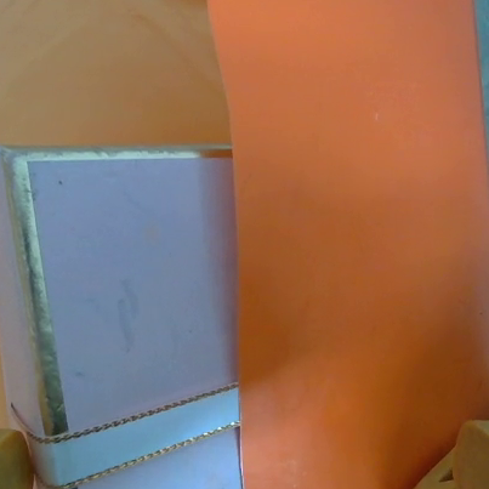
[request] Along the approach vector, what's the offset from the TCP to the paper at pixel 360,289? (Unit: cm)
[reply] 4.1 centimetres
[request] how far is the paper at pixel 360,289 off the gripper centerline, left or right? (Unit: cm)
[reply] 3.2 centimetres right
